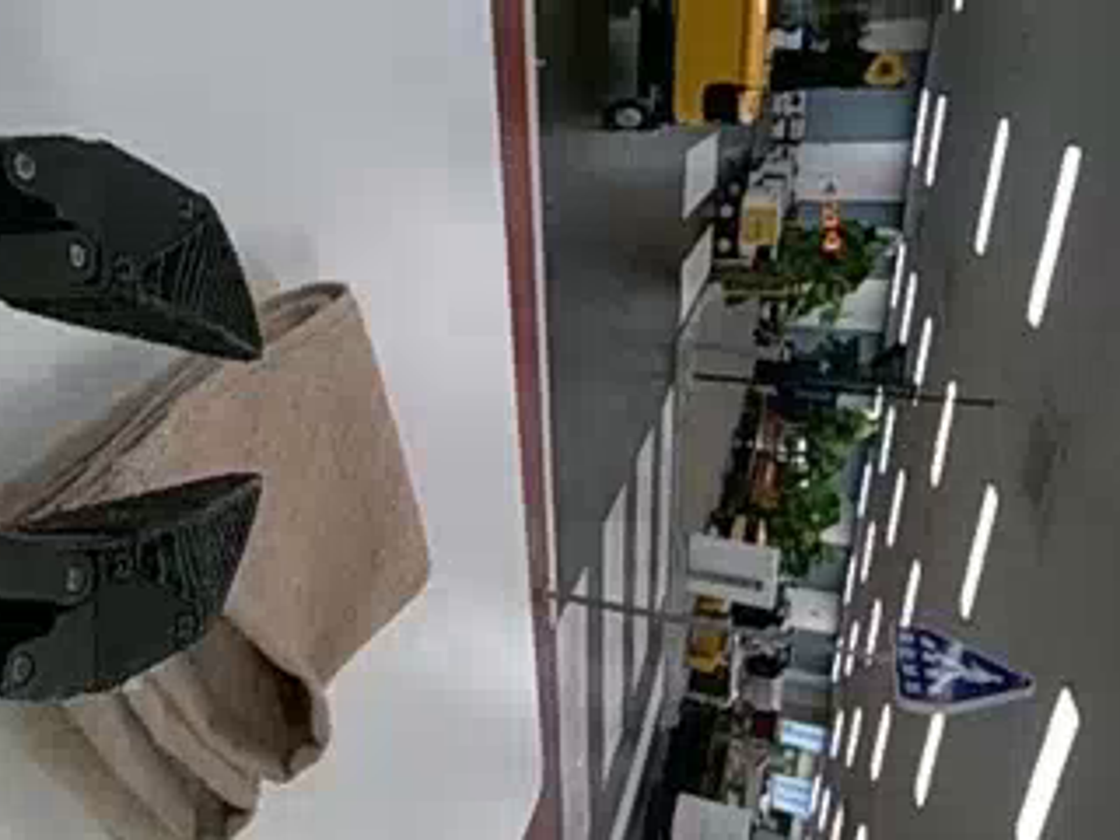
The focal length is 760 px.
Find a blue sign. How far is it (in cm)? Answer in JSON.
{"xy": [953, 680], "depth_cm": 290.2}
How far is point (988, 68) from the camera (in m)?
7.951
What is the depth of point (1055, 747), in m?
4.394
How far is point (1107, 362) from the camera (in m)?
4.315
